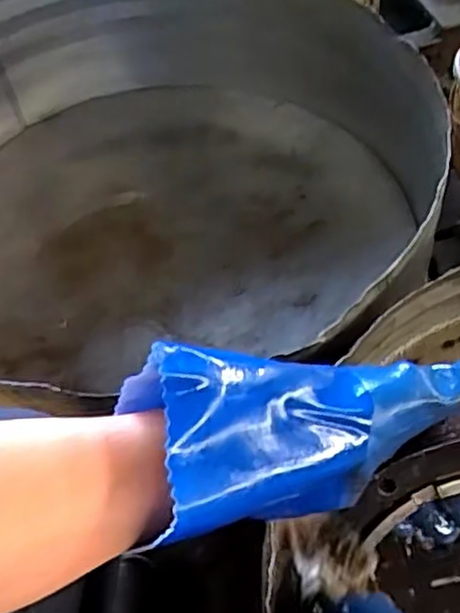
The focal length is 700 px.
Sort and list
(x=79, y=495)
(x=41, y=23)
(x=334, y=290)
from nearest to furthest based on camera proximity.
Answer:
(x=79, y=495)
(x=334, y=290)
(x=41, y=23)

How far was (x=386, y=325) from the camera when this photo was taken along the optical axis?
55.7 centimetres

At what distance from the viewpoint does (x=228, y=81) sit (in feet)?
3.191

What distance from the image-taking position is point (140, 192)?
2.970 feet

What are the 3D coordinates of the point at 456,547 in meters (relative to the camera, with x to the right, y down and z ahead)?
(0.165, 0.175, 0.498)

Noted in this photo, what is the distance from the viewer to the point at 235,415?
13.34 inches

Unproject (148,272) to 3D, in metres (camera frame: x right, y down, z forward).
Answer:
(-0.092, -0.039, 0.818)

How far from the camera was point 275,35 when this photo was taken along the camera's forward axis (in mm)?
901

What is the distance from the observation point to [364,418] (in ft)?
1.211

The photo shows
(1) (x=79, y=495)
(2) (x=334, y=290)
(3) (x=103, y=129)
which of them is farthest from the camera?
(3) (x=103, y=129)

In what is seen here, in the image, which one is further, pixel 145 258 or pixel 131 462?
pixel 145 258

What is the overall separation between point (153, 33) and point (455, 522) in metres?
0.734

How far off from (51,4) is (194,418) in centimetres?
70.5

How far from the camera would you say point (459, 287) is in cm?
57.2

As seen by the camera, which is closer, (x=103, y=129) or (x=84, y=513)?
(x=84, y=513)

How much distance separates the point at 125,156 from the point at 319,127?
25.5 centimetres

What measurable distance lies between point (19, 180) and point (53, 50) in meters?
0.169

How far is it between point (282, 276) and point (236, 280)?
0.052 metres

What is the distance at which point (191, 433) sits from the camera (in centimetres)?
33.0

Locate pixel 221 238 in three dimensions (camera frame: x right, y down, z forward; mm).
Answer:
(-10, -83, 861)

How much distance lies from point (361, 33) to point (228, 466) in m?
0.694

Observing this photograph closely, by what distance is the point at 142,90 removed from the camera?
987mm
